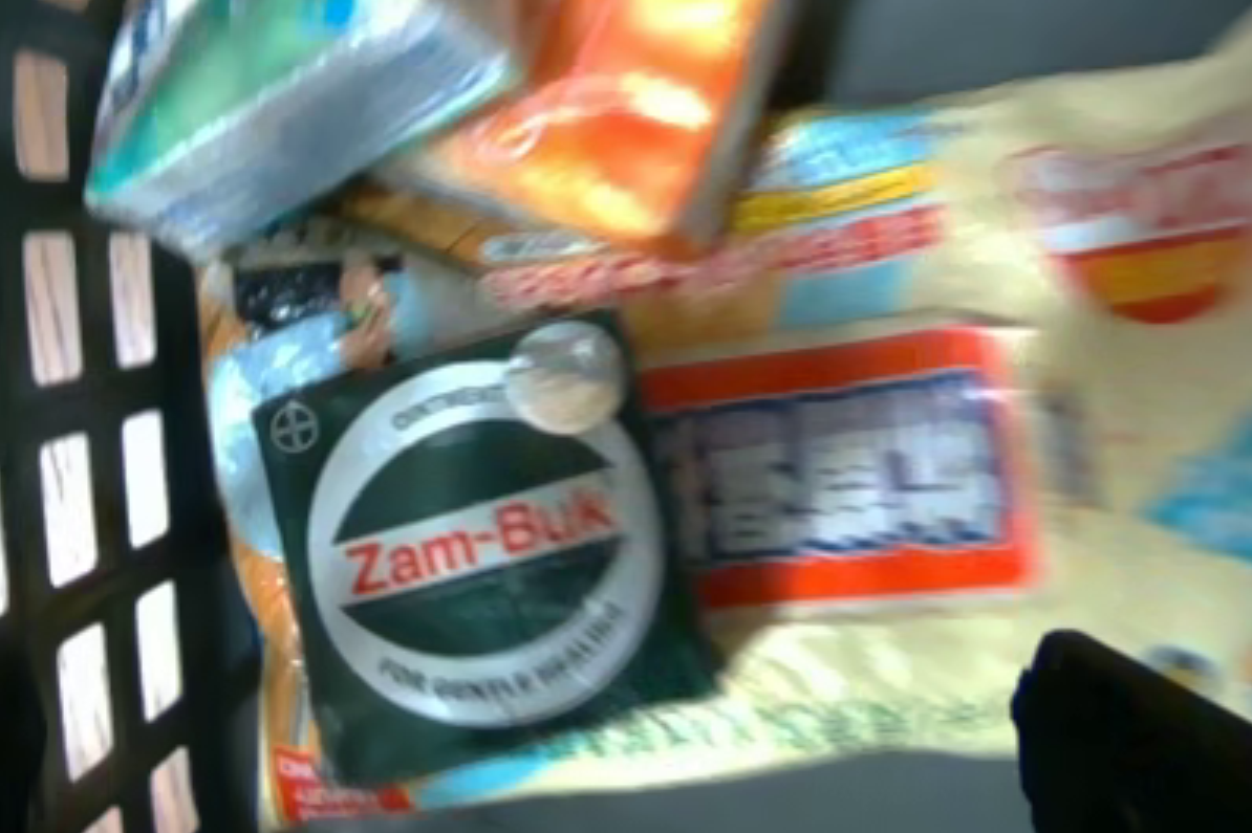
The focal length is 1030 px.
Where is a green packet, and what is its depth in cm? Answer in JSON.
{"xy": [492, 595], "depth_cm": 15.6}
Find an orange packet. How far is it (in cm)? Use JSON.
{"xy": [605, 158], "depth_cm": 15.7}
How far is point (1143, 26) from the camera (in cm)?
19.0
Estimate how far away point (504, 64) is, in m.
0.146
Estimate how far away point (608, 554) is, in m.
0.153
